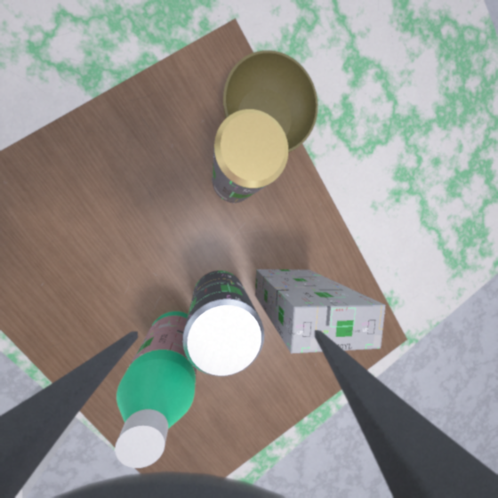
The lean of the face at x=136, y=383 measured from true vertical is 31 degrees.
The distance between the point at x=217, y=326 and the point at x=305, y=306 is 7.0 centimeters.
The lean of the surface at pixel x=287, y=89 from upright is 41 degrees.
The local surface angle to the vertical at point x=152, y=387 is 31 degrees.
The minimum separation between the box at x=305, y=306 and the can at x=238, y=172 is 9.0 centimeters.
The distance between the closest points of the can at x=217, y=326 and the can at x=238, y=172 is 8.7 centimeters.
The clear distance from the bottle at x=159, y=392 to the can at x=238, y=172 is 15.2 centimeters.
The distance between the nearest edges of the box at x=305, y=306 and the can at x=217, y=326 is 1.5 centimeters.
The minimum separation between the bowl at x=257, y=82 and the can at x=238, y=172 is 0.7 centimeters.
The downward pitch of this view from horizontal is 78 degrees.
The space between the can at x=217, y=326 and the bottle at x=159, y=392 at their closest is 1.2 centimeters.
